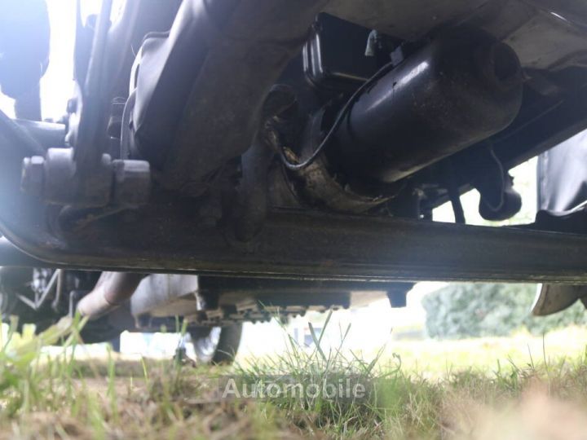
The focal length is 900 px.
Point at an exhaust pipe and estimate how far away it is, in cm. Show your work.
Location: (109, 293)
Edges: (81, 313), (142, 274)
Span in the image = √((142 - 81)² + (313 - 274)²) = 72 px
Actual span ≈ 18.0 cm
Distance = focal length · actual span / span in the image = 900 · 18.0 / 72 = 225.0 cm
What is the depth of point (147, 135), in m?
1.513
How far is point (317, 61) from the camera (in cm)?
173.5
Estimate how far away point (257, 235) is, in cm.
165.0
